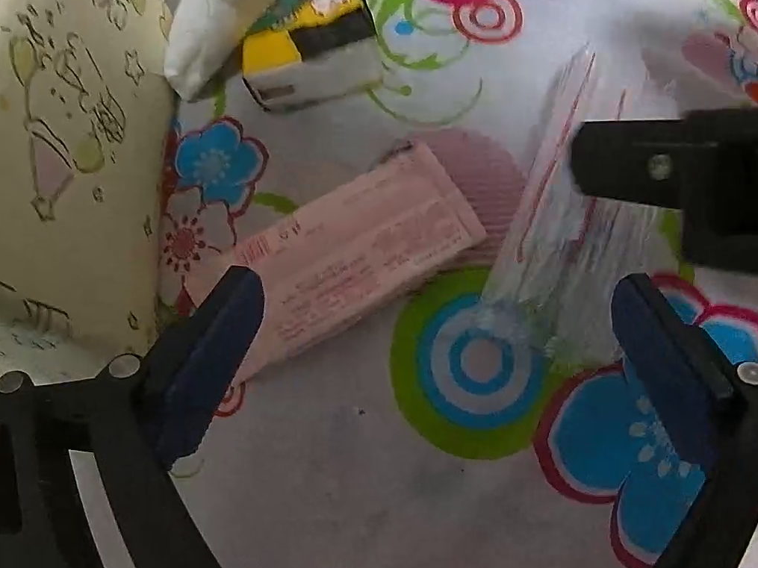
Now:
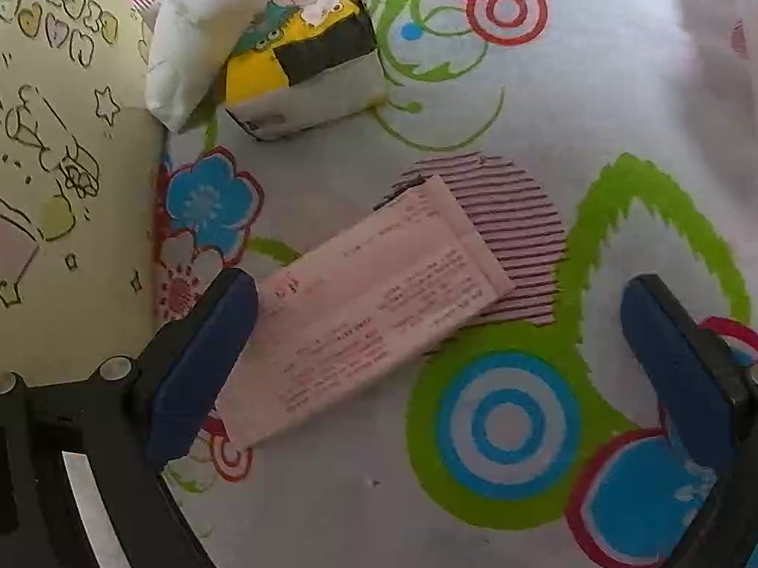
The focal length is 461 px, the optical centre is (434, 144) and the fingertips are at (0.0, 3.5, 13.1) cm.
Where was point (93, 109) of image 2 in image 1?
[123, 67]
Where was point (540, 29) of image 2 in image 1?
[515, 32]
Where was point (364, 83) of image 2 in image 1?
[364, 66]
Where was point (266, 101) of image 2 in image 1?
[281, 72]
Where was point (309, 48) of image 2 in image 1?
[319, 32]
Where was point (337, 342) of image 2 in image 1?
[333, 278]
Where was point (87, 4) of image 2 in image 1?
out of view
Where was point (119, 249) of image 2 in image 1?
[136, 194]
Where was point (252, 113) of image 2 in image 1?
[266, 83]
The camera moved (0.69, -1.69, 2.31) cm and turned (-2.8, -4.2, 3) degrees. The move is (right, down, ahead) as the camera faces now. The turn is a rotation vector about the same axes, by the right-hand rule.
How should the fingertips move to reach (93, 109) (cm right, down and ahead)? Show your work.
Same point in image 1: (123, 67)
Lens distortion: too large to triangulate
Estimated depth: about 11.5 cm
Right of the camera: about -10.7 cm
Down from the camera: about -1.1 cm
Offset = (right, down, depth) - fingertips = (-10.7, -1.1, 11.5) - (0.0, 3.5, 13.1) = (-10.7, -4.6, -1.6) cm
If I closed now, would that point be between the fingertips? no
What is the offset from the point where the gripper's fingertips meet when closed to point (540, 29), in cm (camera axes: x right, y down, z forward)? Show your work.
Same point in image 1: (515, 32)
Lens distortion: small
With the camera's turn undone = (515, 32) rotated by (2.8, 4.2, -3) degrees = (545, 1)
Shift in y = 1 - 29 = -28 px
Pixels from centre = 1 - 144 = -143 px
Depth = (focal length * move down - pixels from centre * move ahead) / shift = (461 * (-1.69) - (-143) * 2.31) / (-28) = (-779.09 - (-330.33)) / (-28) = -448.76 / (-28) = 16.0 cm
Right of the camera: about 3.8 cm
Down from the camera: about -4.2 cm
Offset = (right, down, depth) - fingertips = (3.8, -4.2, 16.0) - (0.0, 3.5, 13.1) = (3.8, -7.7, 2.9) cm
If I closed now, would that point be between the fingertips? no
